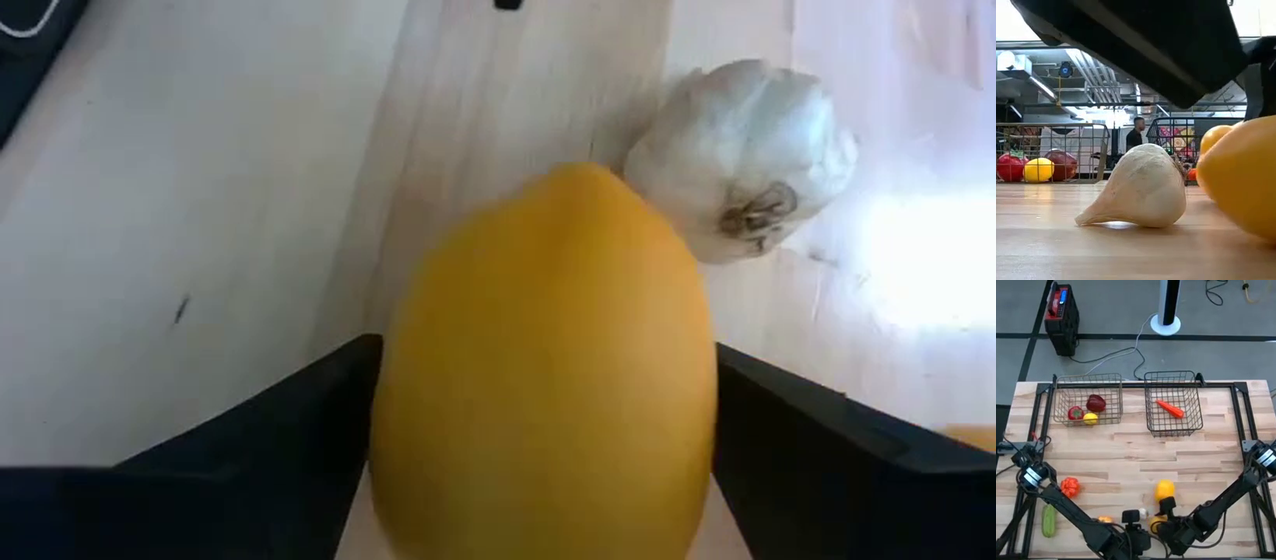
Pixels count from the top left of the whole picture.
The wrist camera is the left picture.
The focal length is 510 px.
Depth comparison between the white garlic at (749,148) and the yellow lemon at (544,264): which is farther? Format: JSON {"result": "white garlic"}
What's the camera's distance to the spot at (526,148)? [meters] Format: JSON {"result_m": 0.134}
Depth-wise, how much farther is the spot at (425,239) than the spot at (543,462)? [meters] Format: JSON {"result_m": 0.051}
